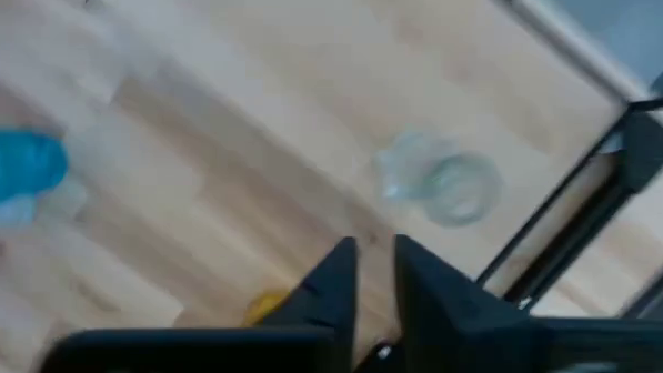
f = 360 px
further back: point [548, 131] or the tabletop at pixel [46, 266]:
the tabletop at pixel [46, 266]
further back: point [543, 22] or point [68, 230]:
point [68, 230]
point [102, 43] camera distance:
34.0 cm
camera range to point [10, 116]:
35.5 cm
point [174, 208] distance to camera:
36.3 cm
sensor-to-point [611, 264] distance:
35.5 cm
